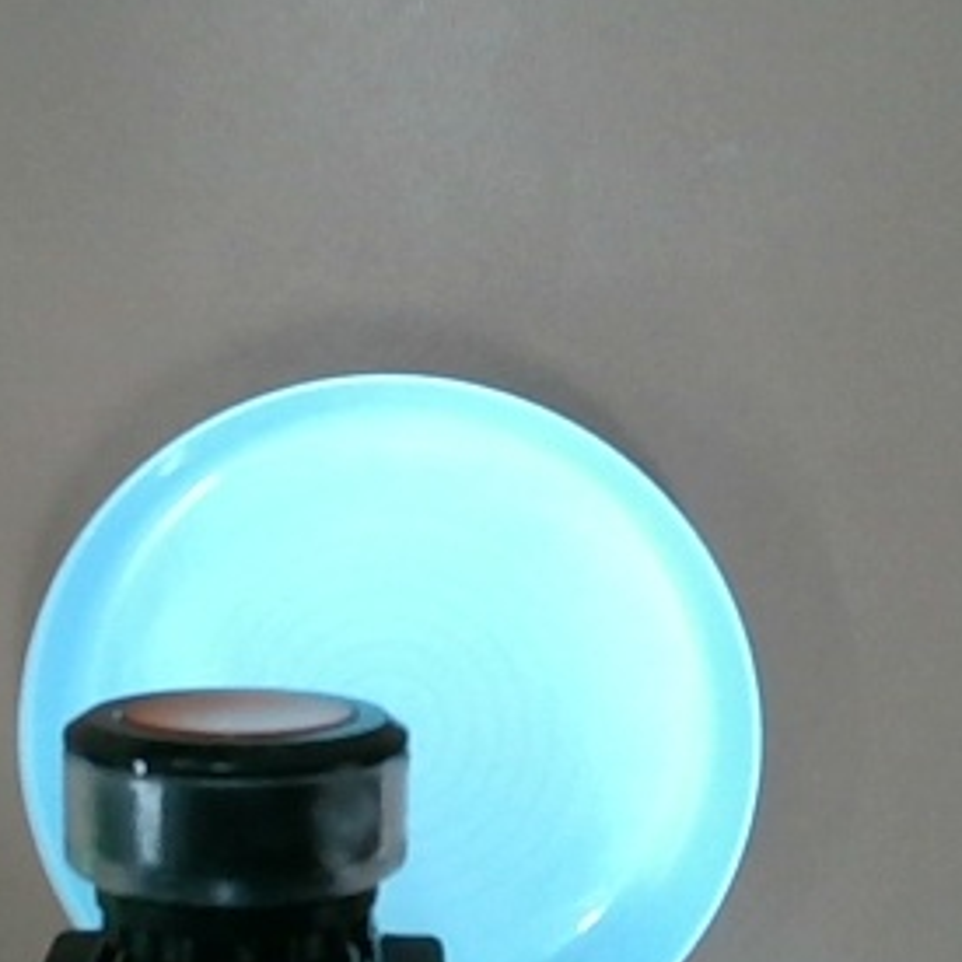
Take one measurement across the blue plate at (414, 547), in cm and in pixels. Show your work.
Actual span ≈ 18.4 cm
Opposite edges: (58, 574), (749, 823)
Span in the image = √((749 - 58)² + (823 - 574)²) = 734 px
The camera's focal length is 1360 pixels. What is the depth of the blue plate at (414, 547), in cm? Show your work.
Depth = focal length · actual span / span in the image = 1360 · 18.4 / 734 = 34.1 cm
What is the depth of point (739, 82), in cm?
33.8
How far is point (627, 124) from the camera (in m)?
0.340
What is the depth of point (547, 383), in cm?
34.7
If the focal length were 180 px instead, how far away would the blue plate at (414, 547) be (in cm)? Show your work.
Depth = focal length · actual span / span in the image = 180 · 18.4 / 734 = 4.5 cm
